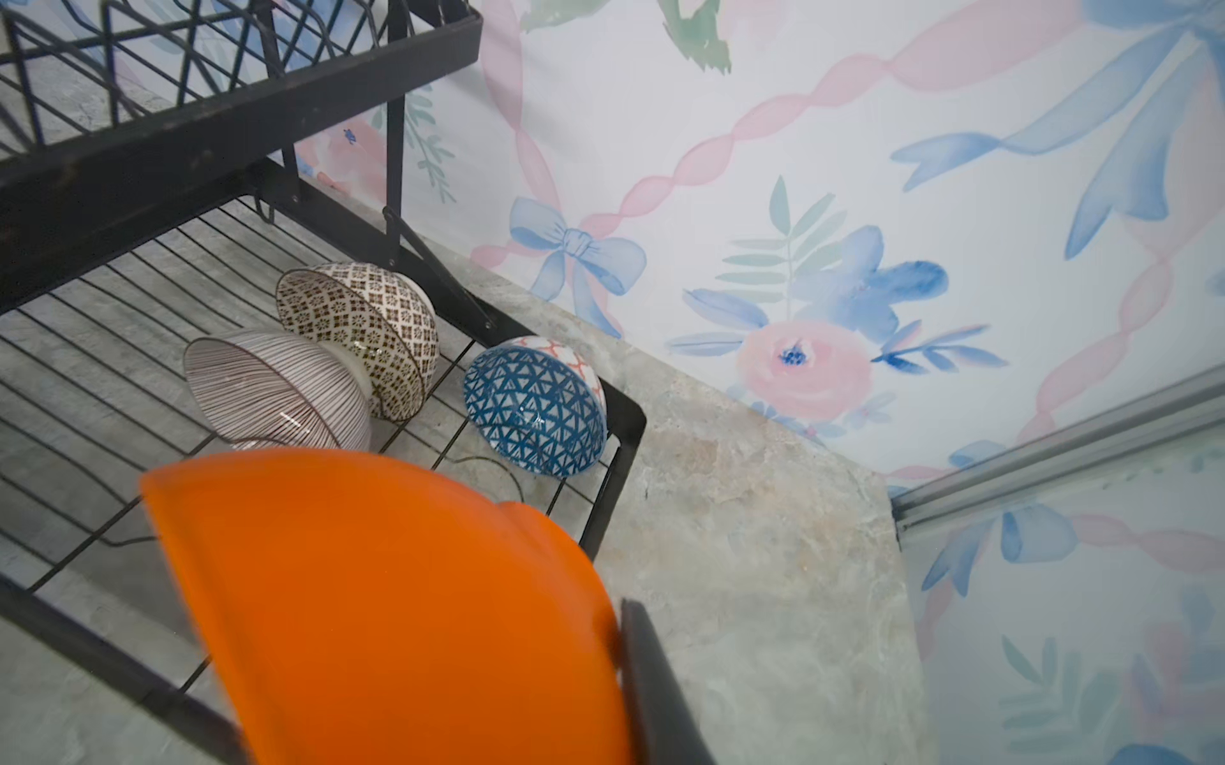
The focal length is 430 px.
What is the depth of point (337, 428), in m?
0.23
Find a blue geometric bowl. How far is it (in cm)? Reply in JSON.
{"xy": [533, 407], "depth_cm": 29.7}
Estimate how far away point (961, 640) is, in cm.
44.5
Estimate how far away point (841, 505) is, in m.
0.48
